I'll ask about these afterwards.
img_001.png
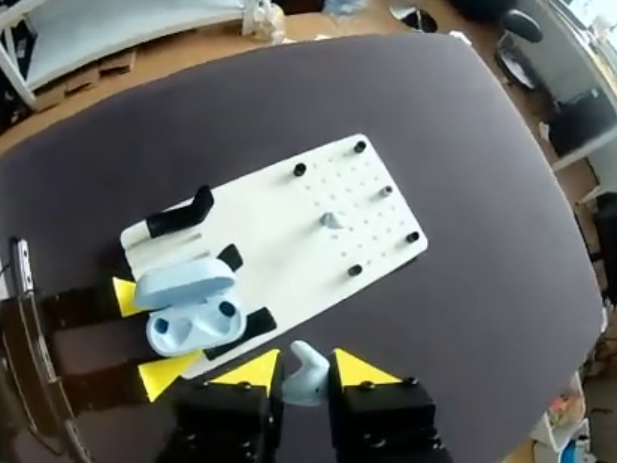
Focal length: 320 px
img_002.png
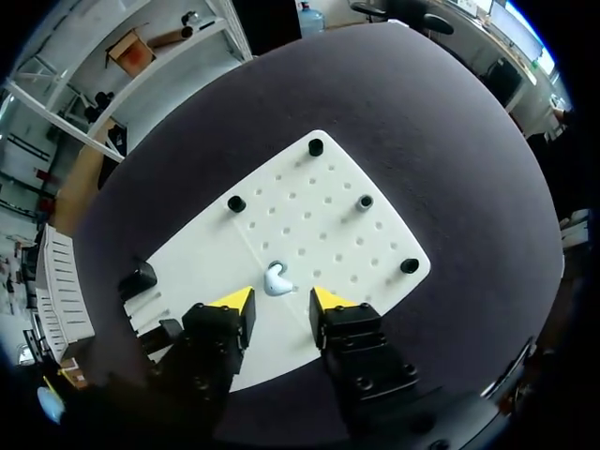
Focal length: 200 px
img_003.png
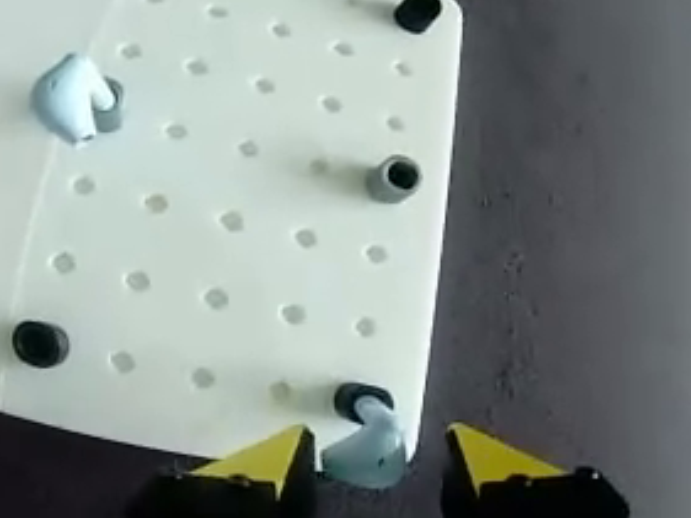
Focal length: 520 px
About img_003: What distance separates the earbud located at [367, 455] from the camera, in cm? Close to 10.0 centimetres.
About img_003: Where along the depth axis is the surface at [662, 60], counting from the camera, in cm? 22.4 centimetres.
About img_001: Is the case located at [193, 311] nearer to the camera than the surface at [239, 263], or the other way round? The case located at [193, 311] is closest.
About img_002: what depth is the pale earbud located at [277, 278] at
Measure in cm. Maybe 11.5 centimetres.
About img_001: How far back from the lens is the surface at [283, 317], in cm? Somewhere near 29.2 centimetres.
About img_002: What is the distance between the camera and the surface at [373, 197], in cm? It's roughly 14.9 centimetres from the lens.
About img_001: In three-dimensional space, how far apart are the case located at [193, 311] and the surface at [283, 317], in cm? The distance is about 16.1 centimetres.
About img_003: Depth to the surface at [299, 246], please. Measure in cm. It's 13.7 centimetres away.
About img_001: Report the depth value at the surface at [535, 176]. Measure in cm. I'd estimate 44.2 centimetres.
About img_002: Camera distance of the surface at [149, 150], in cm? Roughly 21.5 centimetres.
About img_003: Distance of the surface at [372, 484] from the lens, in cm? Close to 10.1 centimetres.
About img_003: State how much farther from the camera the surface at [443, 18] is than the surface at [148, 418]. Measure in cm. Roughly 4.8 centimetres.
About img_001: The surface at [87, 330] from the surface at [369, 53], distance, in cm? 52.5 centimetres or so.
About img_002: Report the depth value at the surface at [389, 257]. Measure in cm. I'd estimate 13.7 centimetres.
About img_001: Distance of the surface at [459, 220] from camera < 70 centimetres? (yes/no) Yes.
